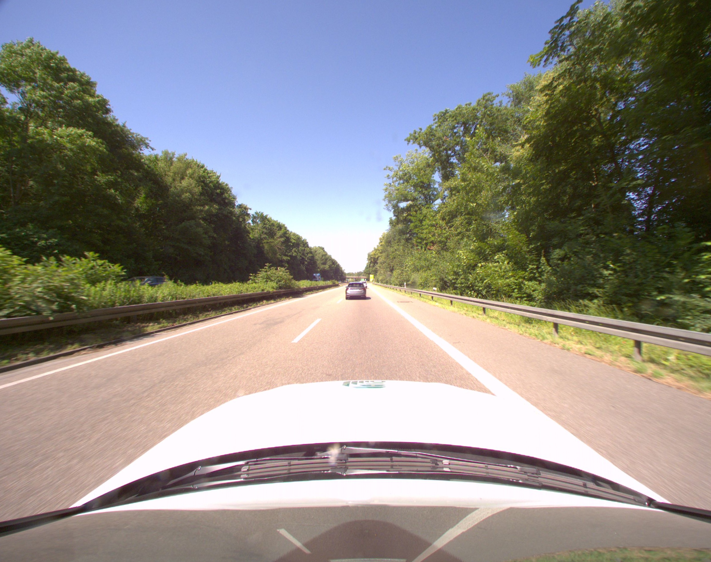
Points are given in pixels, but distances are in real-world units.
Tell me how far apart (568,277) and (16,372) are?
1398cm

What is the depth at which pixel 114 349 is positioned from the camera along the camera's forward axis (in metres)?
6.16

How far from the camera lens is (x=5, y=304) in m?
5.49

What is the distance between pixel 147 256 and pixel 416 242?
3580 cm

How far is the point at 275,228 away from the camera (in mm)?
77859

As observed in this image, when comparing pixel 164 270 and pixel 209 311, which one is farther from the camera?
pixel 164 270

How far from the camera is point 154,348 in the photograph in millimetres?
6260

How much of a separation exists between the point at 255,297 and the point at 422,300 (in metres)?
11.7

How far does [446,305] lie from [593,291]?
23.9 ft

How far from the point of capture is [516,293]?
12.2 m

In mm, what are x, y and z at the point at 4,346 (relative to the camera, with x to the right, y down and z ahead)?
(-7317, 1367, 5465)

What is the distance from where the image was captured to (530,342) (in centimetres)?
631

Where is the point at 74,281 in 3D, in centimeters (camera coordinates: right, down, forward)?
(-687, 6, 640)

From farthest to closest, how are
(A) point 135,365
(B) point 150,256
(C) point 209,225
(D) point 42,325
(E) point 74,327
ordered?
(C) point 209,225
(B) point 150,256
(E) point 74,327
(D) point 42,325
(A) point 135,365

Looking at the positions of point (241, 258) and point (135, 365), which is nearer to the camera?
point (135, 365)

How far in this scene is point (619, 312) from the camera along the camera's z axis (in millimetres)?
7071

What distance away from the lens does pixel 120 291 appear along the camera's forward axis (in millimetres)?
8443

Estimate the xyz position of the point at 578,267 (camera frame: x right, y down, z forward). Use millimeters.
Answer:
(7498, -415, 9167)

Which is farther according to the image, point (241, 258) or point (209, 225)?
point (241, 258)

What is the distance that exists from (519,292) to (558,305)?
4733mm

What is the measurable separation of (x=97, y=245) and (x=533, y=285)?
105ft

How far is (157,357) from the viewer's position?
547 cm

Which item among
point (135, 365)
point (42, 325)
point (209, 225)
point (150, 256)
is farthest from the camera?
point (209, 225)
